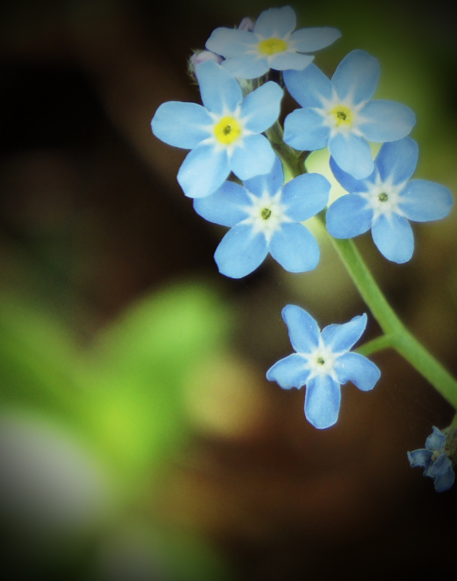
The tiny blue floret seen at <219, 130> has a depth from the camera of 4.1 centimetres.
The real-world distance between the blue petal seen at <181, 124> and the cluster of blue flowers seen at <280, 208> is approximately 0.8 centimetres.
